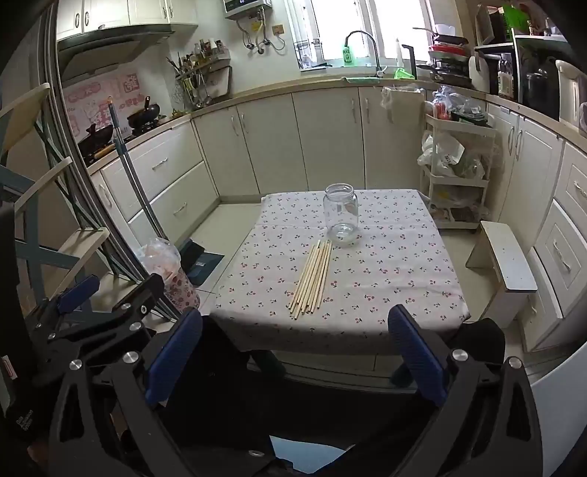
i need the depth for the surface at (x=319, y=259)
20.1 in
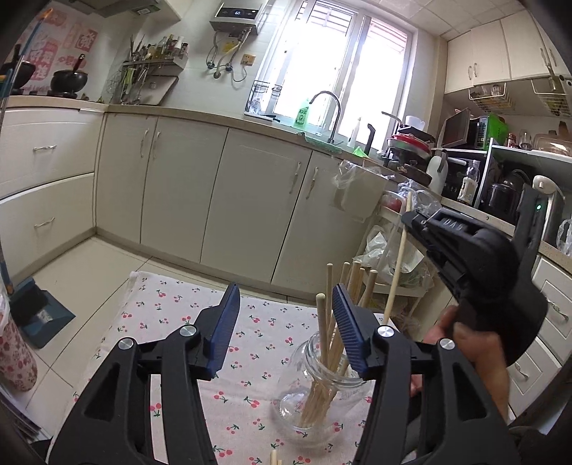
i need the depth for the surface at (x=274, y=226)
39.4 in
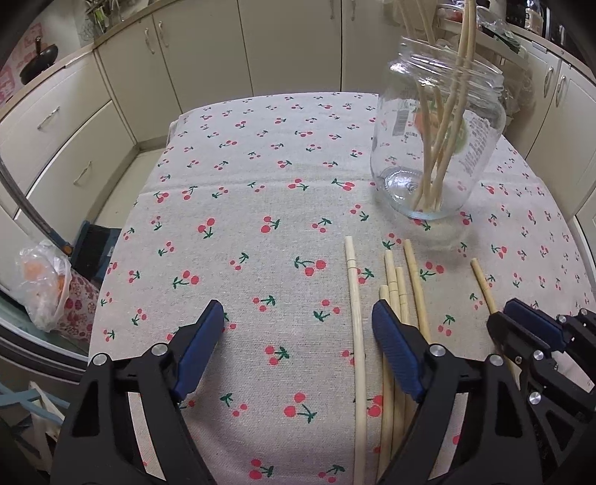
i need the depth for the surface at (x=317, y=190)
6.9 in
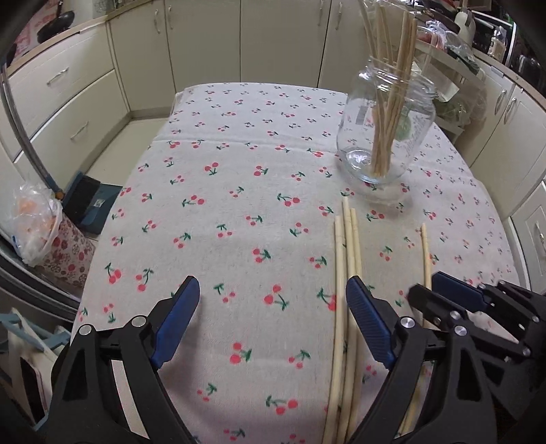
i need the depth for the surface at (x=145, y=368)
1.8 in
